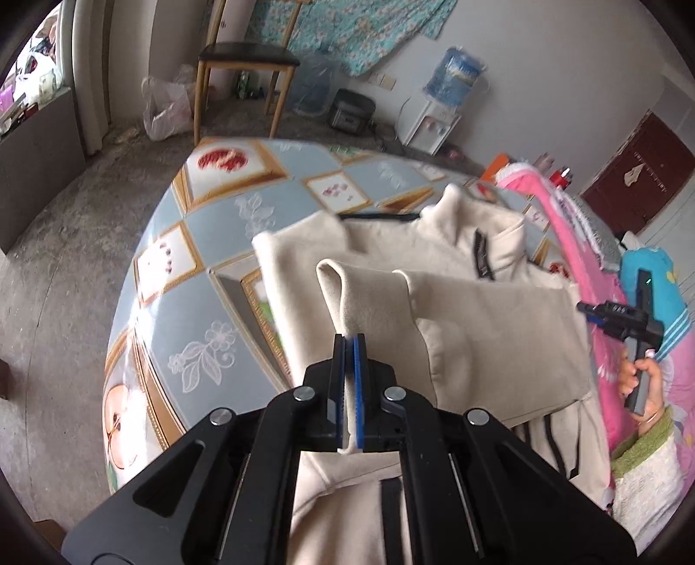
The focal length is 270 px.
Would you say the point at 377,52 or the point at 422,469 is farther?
the point at 377,52

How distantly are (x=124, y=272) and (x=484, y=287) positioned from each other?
0.86 m

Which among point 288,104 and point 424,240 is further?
point 288,104

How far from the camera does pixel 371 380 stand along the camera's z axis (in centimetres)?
9.1

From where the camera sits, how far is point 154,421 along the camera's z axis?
125 mm

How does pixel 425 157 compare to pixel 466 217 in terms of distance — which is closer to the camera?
pixel 466 217

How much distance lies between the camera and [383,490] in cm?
14.6

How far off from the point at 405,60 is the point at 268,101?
2.899 feet

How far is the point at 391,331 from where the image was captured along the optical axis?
154mm

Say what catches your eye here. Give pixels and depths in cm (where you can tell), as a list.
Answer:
- rice cooker (352, 109): 122.5 cm
- water dispenser (439, 104)
- blue cushion (652, 270)
- fruit-patterned tablecloth (196, 261): 19.7 cm
- wooden chair (248, 57): 69.1 cm
- beige zip jacket (478, 313)

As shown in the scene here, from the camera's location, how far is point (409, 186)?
1.210 feet

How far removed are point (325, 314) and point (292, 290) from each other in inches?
1.16

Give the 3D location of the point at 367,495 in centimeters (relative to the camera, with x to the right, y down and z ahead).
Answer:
(1.2, 15.1, 13.8)

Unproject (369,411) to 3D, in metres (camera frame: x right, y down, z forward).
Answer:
(0.006, 0.042, 0.076)

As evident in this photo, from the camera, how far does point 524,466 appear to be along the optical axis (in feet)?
0.15

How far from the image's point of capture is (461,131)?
1671mm

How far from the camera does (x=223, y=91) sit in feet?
3.71

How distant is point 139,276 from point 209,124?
1239 millimetres
